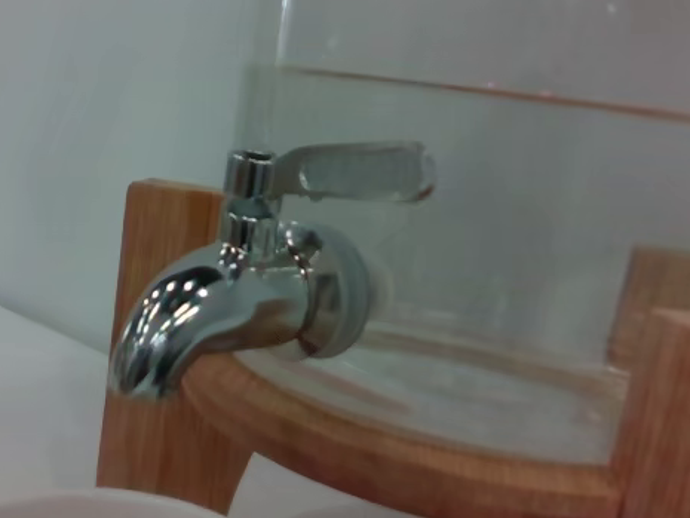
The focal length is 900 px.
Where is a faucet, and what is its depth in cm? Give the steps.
Location: (275, 284)
Opposite edges: (219, 236), (363, 328)
Size in pixels = √((363 − 219)² + (328 − 236)²) = 171 px
True size ≈ 4.0 cm
Depth = focal length × true size / size in pixels = 900 × 4.0 / 171 = 21.1 cm
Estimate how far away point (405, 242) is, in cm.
21.3
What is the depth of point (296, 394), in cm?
22.9
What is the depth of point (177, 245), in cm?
28.2
